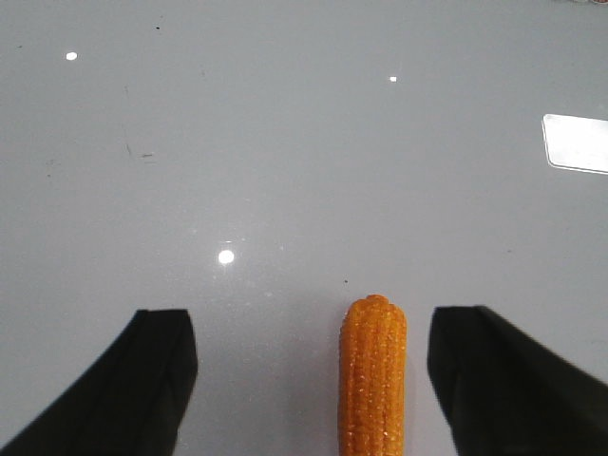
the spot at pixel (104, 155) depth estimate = 47.0cm
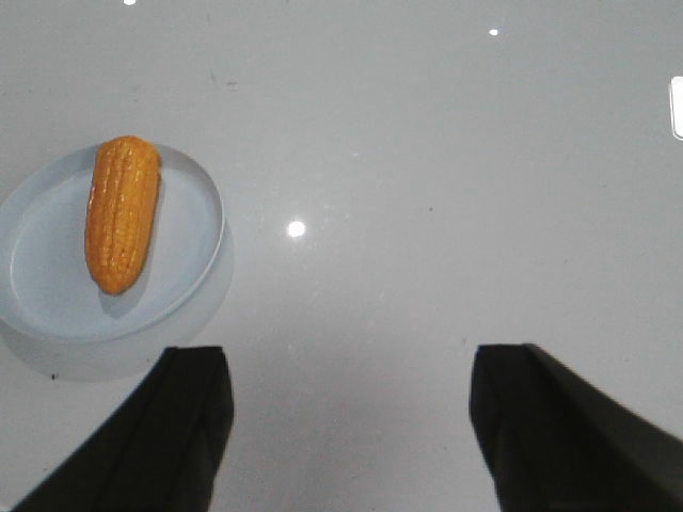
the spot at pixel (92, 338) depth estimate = 37.5cm
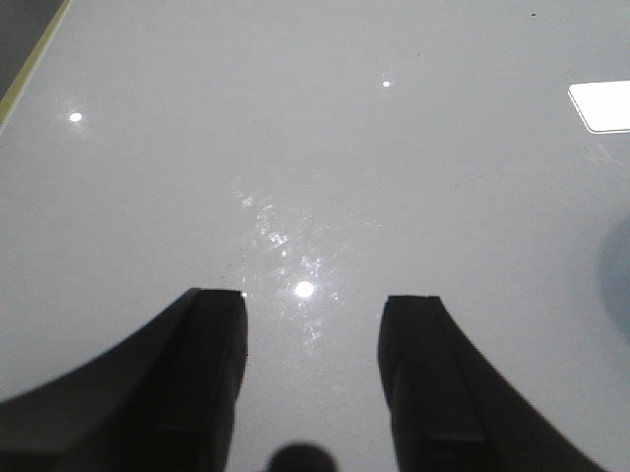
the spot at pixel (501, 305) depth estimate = 36.1cm
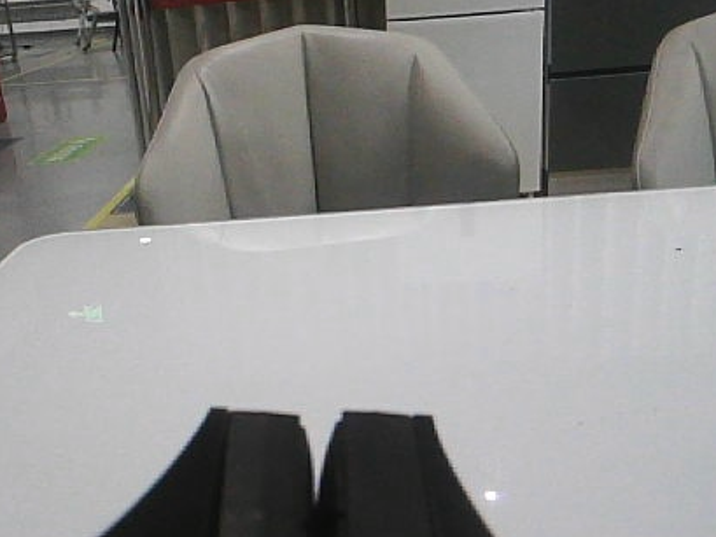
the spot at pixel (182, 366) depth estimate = 59.4cm
